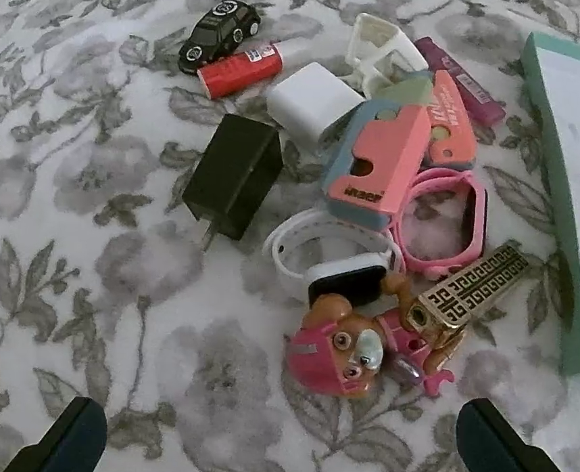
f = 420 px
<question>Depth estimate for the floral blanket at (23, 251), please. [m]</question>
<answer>Its depth is about 0.231 metres.</answer>
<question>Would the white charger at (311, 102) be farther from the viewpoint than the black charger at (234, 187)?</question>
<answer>Yes.</answer>
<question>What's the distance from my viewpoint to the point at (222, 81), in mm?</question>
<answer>The point at (222, 81) sits about 248 millimetres away.</answer>
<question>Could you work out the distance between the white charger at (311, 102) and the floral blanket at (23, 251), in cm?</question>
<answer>Around 20.2 centimetres, point to point.</answer>
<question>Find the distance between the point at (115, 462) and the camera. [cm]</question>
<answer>It's about 17.7 centimetres away.</answer>
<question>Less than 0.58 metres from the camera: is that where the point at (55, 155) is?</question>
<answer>Yes.</answer>
